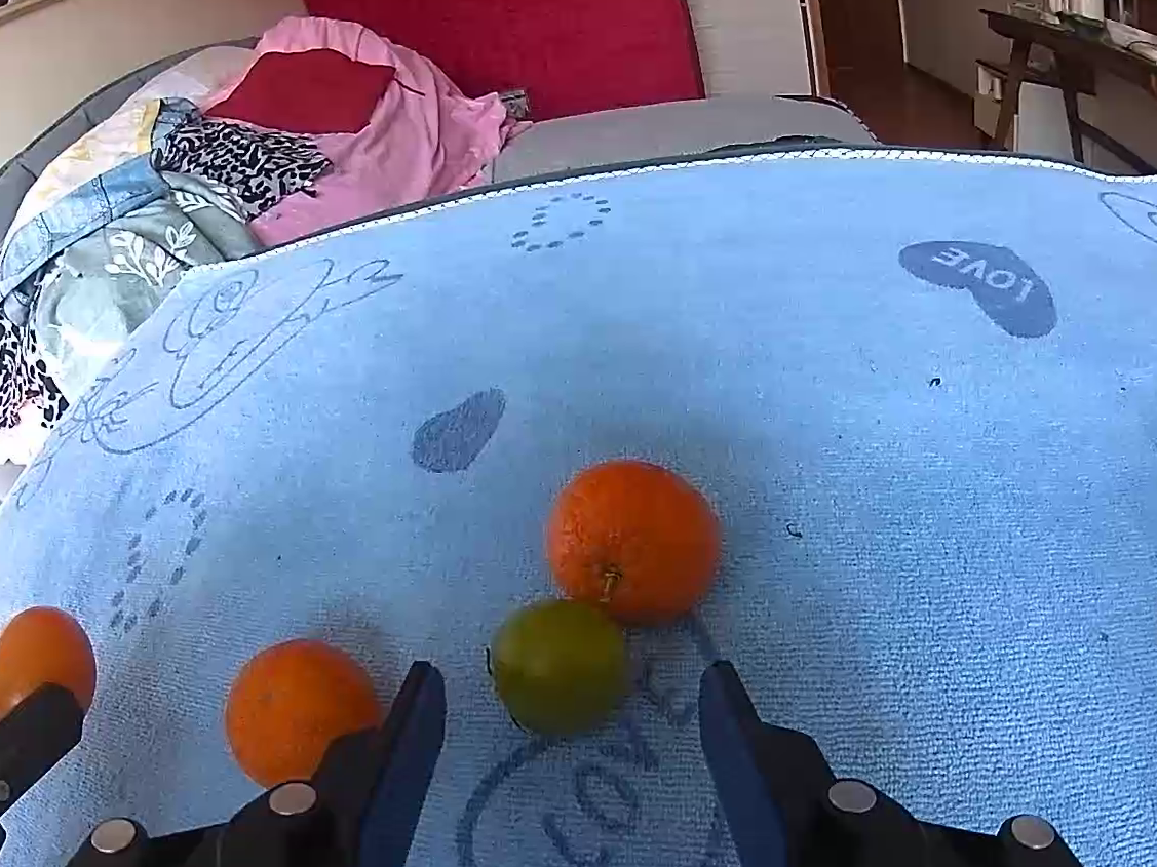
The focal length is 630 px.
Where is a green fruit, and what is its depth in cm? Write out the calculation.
Position in the image: (553, 655)
Opposite edges: (491, 674), (626, 660)
Apparent span = √((626 - 491)² + (674 - 660)²) = 136 px
True span ≈ 2.8 cm
Depth = focal length × true span / apparent span = 630 × 2.8 / 136 = 13.0 cm
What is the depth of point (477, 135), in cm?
163.2
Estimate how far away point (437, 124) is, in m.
1.454
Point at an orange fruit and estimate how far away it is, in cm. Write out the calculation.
Position in the image: (633, 544)
Opposite edges: (555, 504), (713, 577)
Apparent span = √((713 - 555)² + (577 - 504)²) = 174 px
True span ≈ 3.9 cm
Depth = focal length × true span / apparent span = 630 × 3.9 / 174 = 14.1 cm
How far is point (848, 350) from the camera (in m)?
0.193
